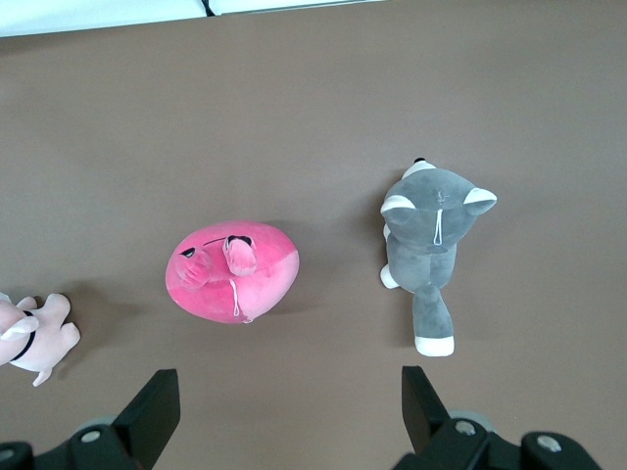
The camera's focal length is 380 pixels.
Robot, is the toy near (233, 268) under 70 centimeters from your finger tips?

yep

